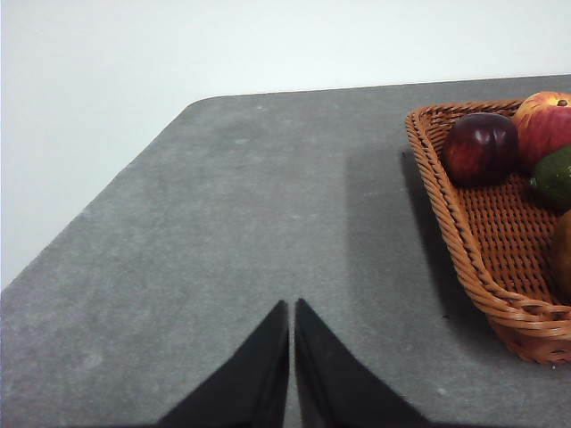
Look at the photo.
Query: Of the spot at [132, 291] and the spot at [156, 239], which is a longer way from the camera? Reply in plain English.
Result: It's the spot at [156, 239].
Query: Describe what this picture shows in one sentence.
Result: A brown basket of fruit sits at the right side of a mostly empty grey surface, with dark gripper fingers reaching in from the bottom.
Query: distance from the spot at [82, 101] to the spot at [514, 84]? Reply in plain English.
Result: Approximately 750 millimeters.
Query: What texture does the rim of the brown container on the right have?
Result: Woven, like wicker
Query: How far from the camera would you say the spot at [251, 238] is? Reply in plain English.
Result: Roughly 357 millimeters from the viewpoint.
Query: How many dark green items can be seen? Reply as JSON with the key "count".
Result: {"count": 1}
